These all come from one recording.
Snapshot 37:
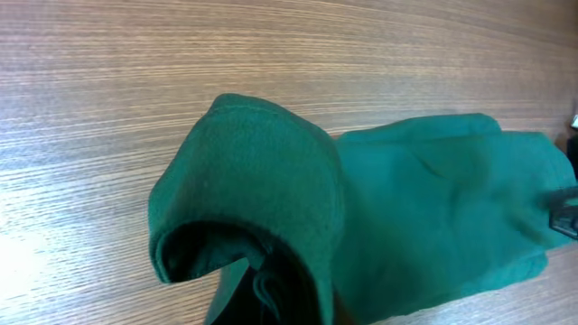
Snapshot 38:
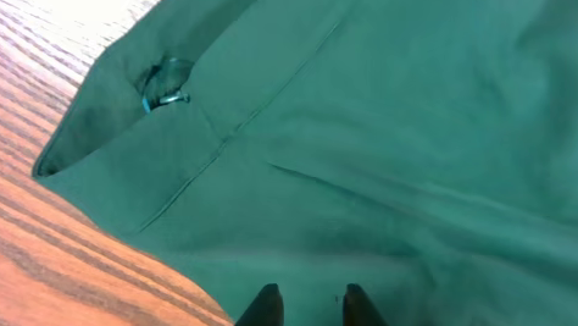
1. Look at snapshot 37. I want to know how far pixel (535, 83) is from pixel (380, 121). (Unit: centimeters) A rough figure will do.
approx. 28 centimetres
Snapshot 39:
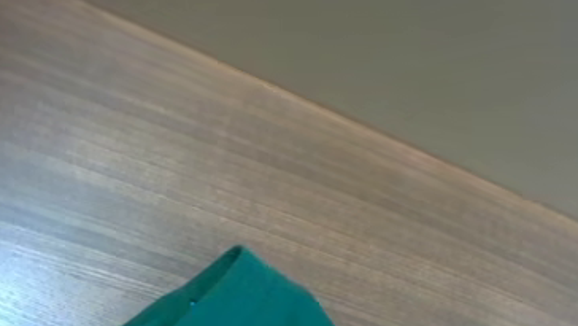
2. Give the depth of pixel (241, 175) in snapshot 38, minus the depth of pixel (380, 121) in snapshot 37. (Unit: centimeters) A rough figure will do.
-5 centimetres
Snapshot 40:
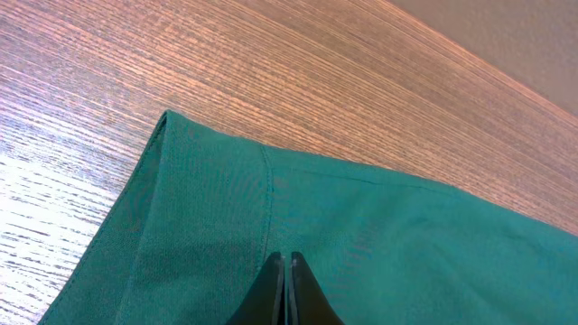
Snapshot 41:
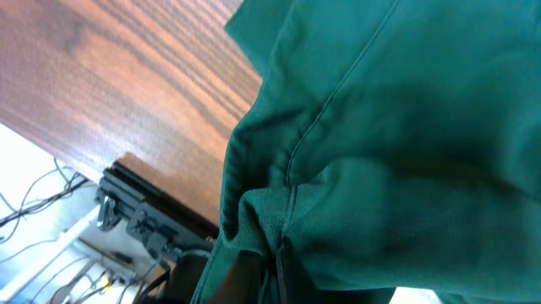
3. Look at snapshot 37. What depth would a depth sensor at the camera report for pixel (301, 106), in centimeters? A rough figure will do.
approx. 26 centimetres
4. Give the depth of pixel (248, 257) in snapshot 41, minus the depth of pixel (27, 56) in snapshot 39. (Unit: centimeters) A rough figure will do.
-45 centimetres
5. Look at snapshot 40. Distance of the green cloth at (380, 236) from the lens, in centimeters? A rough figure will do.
approx. 15 centimetres
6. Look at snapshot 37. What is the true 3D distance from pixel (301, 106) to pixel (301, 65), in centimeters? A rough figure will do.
approx. 4 centimetres
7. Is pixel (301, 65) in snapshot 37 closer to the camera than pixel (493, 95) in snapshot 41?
no
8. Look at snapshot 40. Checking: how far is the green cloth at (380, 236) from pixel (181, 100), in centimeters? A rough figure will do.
approx. 12 centimetres
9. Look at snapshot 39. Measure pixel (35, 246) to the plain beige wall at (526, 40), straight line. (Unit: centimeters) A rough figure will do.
approx. 45 centimetres
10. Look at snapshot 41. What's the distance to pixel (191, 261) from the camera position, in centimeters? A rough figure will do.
approx. 30 centimetres
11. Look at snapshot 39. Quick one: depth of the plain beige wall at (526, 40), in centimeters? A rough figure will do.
approx. 45 centimetres
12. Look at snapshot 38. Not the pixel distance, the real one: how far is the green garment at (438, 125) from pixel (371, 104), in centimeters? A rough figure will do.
approx. 5 centimetres
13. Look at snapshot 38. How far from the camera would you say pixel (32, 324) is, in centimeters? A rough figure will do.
approx. 23 centimetres
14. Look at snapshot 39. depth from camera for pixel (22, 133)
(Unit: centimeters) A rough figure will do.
approx. 48 centimetres
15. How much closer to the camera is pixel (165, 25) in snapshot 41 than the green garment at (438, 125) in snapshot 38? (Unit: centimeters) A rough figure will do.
4 centimetres
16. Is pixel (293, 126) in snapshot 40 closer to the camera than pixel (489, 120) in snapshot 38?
yes
